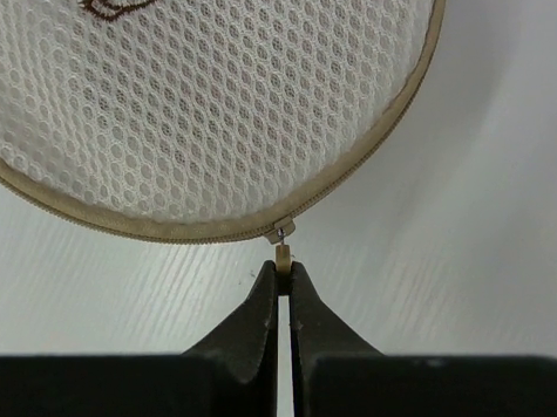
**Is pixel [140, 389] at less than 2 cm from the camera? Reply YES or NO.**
NO

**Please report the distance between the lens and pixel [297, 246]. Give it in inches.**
approx. 9.5 in

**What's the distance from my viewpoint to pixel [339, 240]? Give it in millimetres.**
approx. 239 mm

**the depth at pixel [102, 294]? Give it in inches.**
approx. 10.2 in

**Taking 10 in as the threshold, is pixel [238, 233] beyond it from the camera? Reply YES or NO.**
NO

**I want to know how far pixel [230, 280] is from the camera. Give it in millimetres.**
approx. 248 mm

